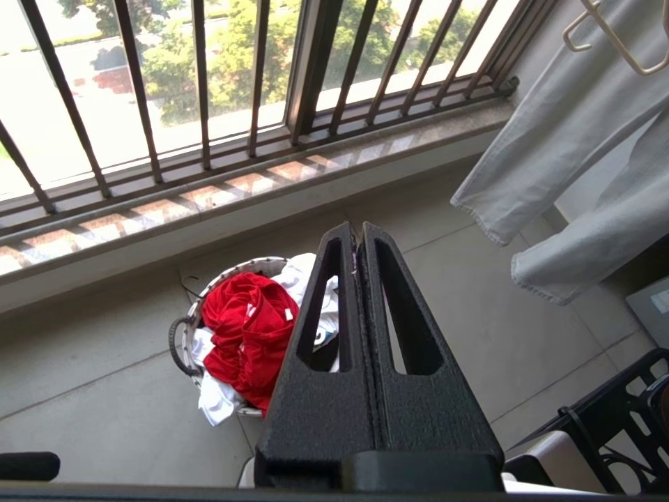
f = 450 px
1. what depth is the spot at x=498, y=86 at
Close to 1.60 m.
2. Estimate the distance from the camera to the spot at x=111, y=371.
Somewhere near 1.25 m.
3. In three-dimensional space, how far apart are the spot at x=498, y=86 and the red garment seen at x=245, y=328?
1.24 m
